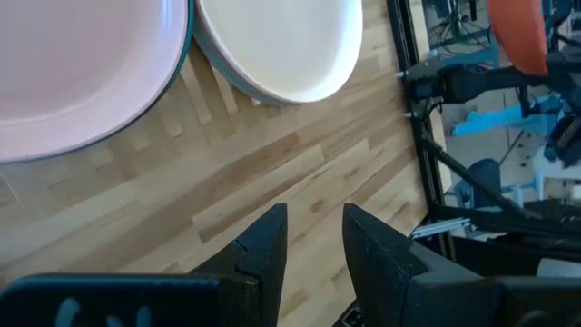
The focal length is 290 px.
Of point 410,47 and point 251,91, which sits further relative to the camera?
point 410,47

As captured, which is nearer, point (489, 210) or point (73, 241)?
point (73, 241)

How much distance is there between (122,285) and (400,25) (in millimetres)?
830

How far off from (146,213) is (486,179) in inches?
101.67

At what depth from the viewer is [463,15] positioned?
2744 millimetres

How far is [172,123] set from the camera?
226 millimetres

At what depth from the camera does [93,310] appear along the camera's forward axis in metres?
0.036

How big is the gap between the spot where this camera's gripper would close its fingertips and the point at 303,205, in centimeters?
44.1

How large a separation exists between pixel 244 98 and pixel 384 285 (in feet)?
0.734

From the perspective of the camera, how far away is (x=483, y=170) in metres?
2.291

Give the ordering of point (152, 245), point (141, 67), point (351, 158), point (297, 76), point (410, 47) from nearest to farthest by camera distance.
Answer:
point (141, 67)
point (297, 76)
point (152, 245)
point (351, 158)
point (410, 47)

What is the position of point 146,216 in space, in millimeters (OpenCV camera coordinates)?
(-185, 64, 372)

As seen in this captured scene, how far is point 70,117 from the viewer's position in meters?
0.171

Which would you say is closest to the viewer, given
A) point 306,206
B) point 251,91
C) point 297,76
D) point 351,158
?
point 251,91

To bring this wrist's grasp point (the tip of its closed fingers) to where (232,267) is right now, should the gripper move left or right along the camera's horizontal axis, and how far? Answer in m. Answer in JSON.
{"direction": "left", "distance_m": 0.022}

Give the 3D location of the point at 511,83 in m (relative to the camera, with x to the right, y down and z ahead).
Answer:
(0.446, -0.168, 0.591)

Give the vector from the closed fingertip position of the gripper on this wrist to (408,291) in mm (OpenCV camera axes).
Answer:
(14, 7, -49)

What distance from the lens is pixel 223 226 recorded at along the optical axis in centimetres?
44.3

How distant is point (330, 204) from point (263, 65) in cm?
40.1

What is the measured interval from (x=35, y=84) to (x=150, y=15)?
7.8 centimetres

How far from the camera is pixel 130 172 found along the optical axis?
0.680ft

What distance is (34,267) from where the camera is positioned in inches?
11.89

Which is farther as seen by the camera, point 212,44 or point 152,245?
point 152,245

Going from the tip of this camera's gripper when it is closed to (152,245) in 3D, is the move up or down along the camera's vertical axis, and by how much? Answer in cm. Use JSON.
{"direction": "down", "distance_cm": 8.4}

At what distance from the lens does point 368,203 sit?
2.228 ft

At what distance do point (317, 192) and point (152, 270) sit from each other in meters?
0.310

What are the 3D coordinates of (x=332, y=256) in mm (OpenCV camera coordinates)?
(83, 186, 604)
